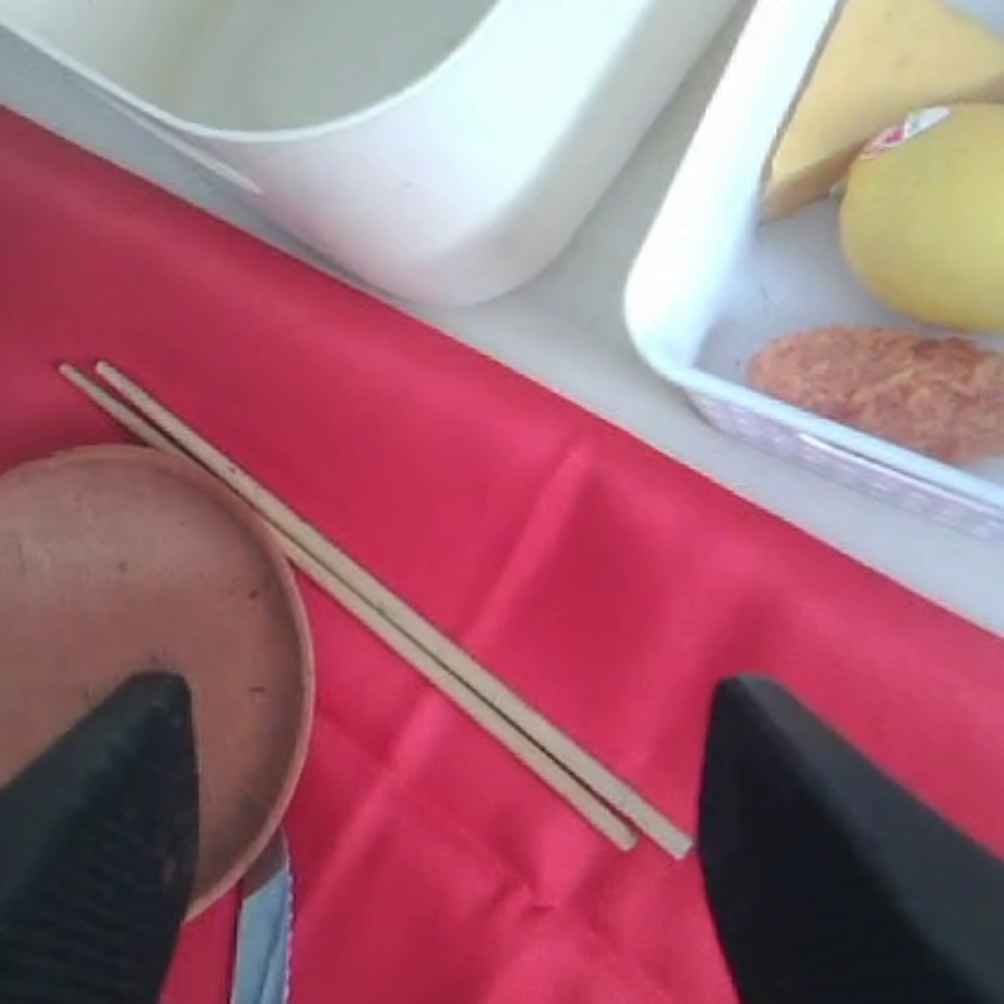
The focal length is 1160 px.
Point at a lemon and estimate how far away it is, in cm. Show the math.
Location: (979, 214)
Opposite edges: (979, 105), (979, 330)
Span in pixels = 330 - 105 = 225 px
True span ≈ 5.5 cm
Depth = focal length * true span / span in pixels = 1160 * 5.5 / 225 = 28.4 cm
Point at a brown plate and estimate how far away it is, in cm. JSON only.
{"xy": [100, 564], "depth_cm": 37.2}
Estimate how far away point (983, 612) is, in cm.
31.1
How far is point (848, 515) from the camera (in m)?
0.33
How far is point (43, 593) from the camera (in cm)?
37.5
